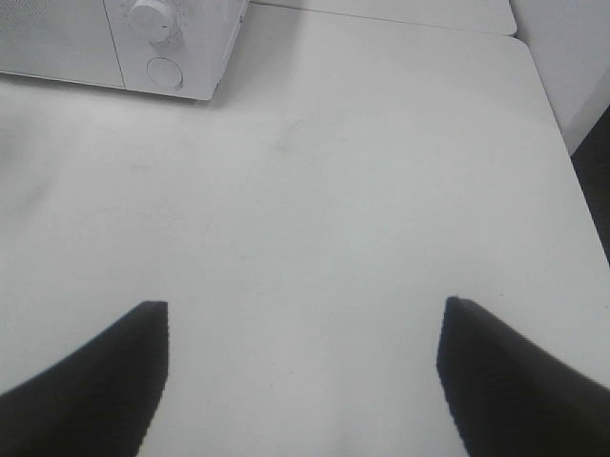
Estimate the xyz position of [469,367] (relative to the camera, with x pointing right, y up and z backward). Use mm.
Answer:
(36, -34, -104)

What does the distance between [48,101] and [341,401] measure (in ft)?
1.404

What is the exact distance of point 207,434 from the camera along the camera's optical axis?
32.3 centimetres

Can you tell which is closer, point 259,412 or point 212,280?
point 259,412

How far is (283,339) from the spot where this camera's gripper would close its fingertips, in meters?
0.259

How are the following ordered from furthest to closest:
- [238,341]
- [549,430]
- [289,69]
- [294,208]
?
[289,69], [294,208], [238,341], [549,430]

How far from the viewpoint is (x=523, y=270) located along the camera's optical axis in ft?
1.414

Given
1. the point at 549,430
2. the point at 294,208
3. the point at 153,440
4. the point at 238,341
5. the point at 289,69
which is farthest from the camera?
the point at 289,69

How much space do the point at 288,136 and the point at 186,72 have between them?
0.122 meters

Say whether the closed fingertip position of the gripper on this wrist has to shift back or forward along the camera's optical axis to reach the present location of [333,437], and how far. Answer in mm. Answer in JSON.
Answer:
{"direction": "forward", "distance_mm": 208}

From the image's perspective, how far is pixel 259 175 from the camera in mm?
473

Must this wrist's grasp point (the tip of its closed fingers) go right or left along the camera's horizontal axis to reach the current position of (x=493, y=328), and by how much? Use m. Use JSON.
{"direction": "right", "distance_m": 0.039}

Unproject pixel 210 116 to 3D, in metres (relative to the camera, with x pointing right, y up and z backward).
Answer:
(-0.104, 0.103, -0.521)

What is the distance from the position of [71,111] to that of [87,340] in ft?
0.865

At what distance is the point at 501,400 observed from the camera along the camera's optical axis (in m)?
0.091

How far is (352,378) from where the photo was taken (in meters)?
0.355

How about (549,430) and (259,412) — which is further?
(259,412)

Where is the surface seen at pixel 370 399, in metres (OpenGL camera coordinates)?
(0.047, -0.137, -0.347)

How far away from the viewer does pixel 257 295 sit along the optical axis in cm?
39.0

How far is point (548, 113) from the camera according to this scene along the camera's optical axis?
0.581 metres

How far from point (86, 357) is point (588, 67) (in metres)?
0.594

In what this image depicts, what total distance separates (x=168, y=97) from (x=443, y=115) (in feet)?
1.037

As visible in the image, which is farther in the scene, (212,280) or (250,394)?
(212,280)

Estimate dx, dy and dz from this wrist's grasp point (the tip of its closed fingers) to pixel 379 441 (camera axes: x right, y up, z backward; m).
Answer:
(0.051, -0.127, -0.209)

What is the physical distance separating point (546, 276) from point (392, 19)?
429 mm

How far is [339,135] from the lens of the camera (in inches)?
20.50

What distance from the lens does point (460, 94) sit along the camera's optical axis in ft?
1.931
